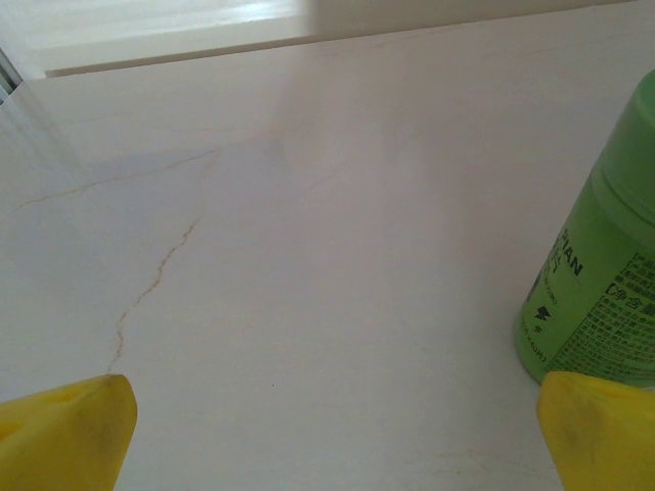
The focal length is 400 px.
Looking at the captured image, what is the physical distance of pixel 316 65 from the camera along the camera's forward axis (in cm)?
34.8

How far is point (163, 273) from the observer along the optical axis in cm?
21.2

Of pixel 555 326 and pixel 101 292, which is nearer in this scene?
pixel 555 326

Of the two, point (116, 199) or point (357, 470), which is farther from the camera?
point (116, 199)

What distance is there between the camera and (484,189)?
8.91 inches

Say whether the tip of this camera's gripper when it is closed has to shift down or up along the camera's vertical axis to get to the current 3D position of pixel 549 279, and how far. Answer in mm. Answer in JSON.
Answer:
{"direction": "up", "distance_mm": 24}

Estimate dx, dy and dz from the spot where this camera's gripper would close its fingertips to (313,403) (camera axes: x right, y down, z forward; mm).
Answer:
(-7, 28, 65)

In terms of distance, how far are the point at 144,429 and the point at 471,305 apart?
146mm

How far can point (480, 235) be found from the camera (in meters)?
0.205

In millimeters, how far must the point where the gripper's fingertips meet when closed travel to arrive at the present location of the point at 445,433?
75

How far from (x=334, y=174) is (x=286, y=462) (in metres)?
0.163

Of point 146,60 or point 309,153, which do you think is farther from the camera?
point 146,60

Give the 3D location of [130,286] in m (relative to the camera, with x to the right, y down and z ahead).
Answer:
(-0.103, 0.022, 0.209)

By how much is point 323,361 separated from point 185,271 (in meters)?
0.091

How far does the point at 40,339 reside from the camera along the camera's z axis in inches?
7.61

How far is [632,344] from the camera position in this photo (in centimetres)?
11.1

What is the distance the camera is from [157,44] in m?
0.398

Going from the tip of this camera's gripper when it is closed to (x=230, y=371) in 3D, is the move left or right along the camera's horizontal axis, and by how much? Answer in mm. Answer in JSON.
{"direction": "left", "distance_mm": 43}

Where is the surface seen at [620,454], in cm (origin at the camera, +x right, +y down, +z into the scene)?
(5.1, 3.6, 6.9)

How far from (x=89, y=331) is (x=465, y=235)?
0.629ft

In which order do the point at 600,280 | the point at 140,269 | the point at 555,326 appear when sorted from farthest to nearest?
1. the point at 140,269
2. the point at 555,326
3. the point at 600,280

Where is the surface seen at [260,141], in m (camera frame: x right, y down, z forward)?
(-0.047, -0.073, 0.283)

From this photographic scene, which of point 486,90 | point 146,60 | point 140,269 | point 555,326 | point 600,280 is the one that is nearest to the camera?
point 600,280

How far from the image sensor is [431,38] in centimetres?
36.0

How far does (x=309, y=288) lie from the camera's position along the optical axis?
0.195 metres

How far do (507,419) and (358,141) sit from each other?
0.187 meters

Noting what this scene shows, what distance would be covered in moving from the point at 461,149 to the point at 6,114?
38.8cm
